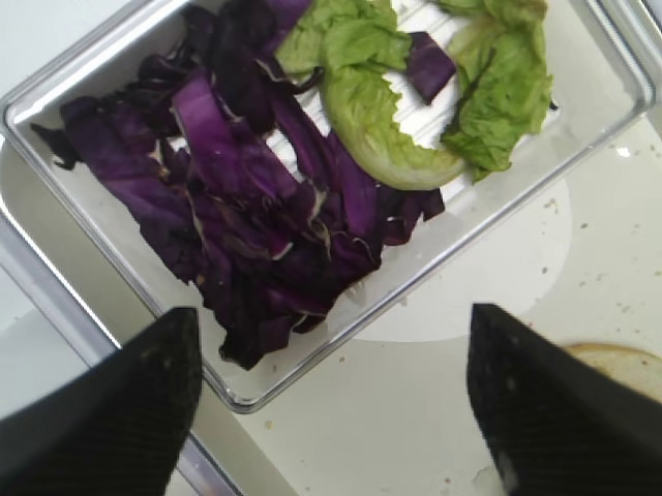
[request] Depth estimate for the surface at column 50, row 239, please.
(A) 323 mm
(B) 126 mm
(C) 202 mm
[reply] C
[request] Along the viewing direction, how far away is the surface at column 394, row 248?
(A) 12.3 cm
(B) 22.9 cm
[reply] B
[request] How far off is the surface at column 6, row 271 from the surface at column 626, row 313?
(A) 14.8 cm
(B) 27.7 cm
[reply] B
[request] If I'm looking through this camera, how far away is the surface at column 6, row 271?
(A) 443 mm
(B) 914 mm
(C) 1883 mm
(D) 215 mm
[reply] D
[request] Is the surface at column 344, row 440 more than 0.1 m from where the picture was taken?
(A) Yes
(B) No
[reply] A
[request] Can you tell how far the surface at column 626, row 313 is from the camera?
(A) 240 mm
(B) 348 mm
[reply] A
